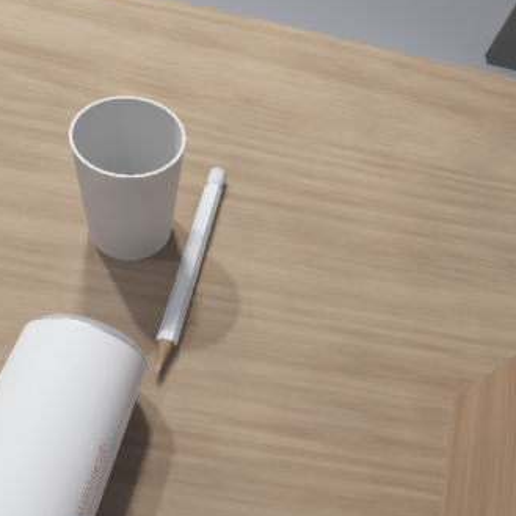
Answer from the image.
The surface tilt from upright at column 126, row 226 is 3 deg.
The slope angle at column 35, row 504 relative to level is 23 deg.
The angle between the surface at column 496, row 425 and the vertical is 0 deg.
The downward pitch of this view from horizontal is 56 deg.
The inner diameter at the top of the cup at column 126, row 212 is 4.9 cm.
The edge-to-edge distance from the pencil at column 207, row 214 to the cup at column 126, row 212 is 1.1 cm.
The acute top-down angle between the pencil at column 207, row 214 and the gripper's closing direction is 81 deg.
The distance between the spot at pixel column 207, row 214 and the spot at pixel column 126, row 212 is 6.2 cm.
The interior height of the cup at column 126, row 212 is 6.5 cm.
